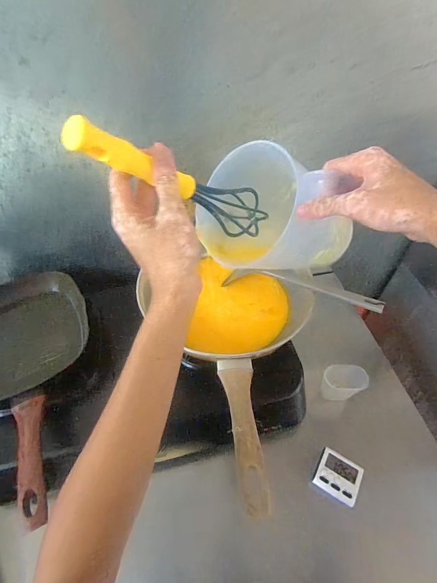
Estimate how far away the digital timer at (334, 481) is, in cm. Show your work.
Endpoints: (317, 464), (359, 489)
Physical size ~ 8.4 cm
Apparent size = sqrt((359 - 317)**2 + (489 - 464)**2) = 49 px
Focal length ~ 310 px
Distance from the camera = focal length * physical size / apparent size = 310 * 8.4 / 49 = 53.1 cm
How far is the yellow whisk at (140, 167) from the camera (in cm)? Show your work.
Endpoints: (66, 120), (259, 223)
Physical size ~ 22.9 cm
Apparent size = sqrt((259 - 66)**2 + (223 - 120)**2) = 219 px
Distance from the camera = focal length * physical size / apparent size = 310 * 22.9 / 219 = 32.4 cm
